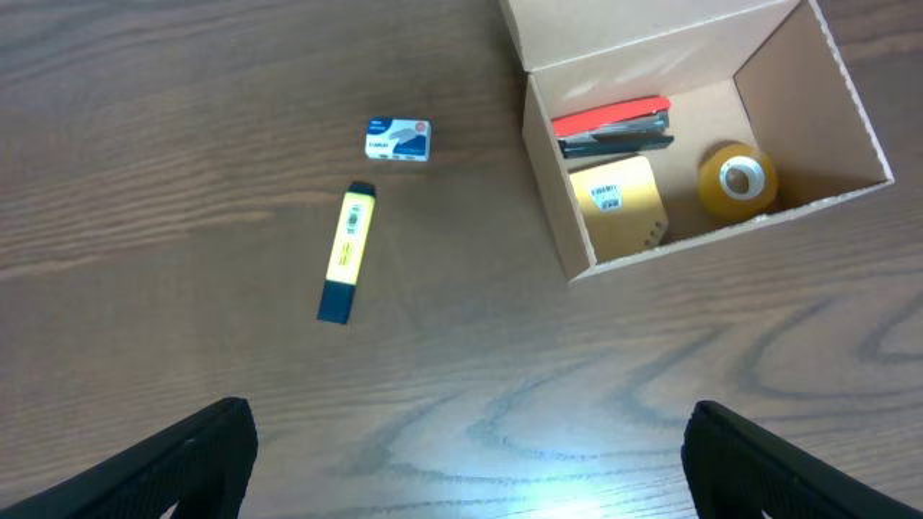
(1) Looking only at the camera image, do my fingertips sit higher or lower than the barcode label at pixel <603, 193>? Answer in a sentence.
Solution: In the camera image, the fingertips appear lower than the barcode label at pixel <603, 193>.
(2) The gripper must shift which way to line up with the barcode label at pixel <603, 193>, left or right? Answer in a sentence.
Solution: To bring the tool in line with the barcode label at pixel <603, 193>, nudge it right.
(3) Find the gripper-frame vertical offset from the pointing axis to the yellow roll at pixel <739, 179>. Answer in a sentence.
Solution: The up/down offset of the yellow roll at pixel <739, 179> from the tool axis, in gripper coordinates, is 3.3 cm down.
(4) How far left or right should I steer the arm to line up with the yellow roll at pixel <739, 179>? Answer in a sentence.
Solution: Centering the tool tip on the yellow roll at pixel <739, 179> calls for a sideways translation of 21.6 cm right.
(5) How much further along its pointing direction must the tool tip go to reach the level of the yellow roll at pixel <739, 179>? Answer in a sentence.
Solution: The along-axis distance from the fingertips to the yellow roll at pixel <739, 179> works out to 28.7 cm.
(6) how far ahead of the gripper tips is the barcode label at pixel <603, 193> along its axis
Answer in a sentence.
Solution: Looking down the gripper's axis, the fingertips are behind the barcode label at pixel <603, 193> by 28.8 cm.
